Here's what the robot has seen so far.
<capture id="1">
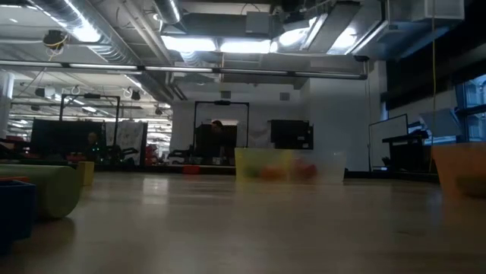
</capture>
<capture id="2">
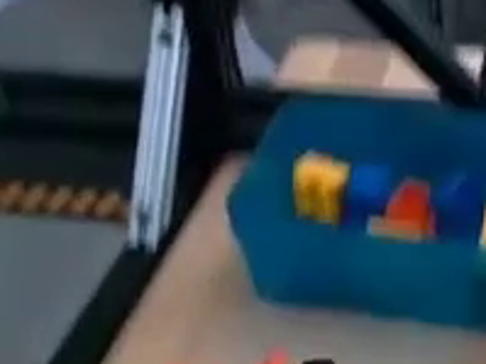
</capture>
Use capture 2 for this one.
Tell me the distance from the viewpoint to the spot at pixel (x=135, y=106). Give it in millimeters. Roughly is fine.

642

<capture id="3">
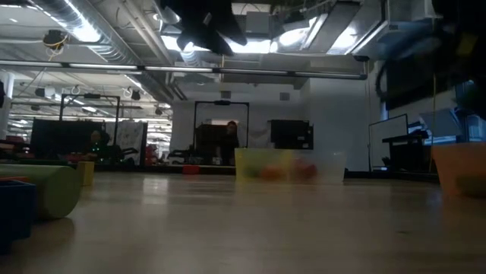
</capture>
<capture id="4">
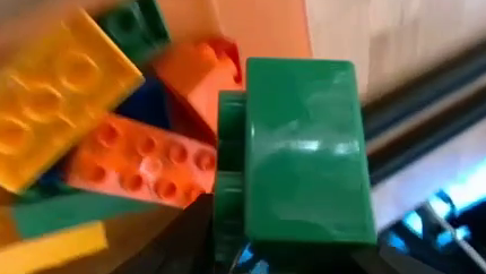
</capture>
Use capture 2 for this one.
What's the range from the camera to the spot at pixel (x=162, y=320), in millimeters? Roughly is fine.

459

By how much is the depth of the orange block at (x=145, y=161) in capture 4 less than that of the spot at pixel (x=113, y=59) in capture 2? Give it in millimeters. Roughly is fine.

552

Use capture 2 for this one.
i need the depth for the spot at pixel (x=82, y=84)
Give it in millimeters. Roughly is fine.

678

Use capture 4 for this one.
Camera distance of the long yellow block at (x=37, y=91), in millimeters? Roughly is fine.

121

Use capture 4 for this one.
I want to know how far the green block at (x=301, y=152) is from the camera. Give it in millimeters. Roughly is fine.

72

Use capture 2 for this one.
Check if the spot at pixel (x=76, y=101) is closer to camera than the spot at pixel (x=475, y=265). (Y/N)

N

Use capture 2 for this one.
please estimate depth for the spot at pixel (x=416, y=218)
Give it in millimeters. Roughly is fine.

467

